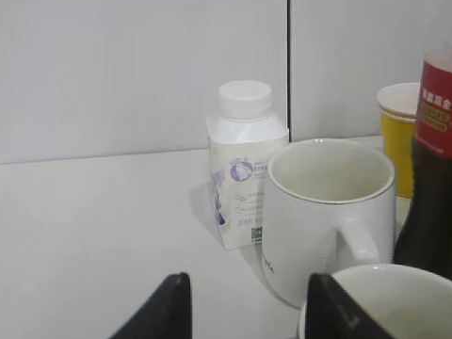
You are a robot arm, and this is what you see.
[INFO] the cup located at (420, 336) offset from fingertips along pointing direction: 8 centimetres
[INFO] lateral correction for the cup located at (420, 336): Right
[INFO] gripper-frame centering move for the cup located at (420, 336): Right: 8 centimetres; down: 7 centimetres
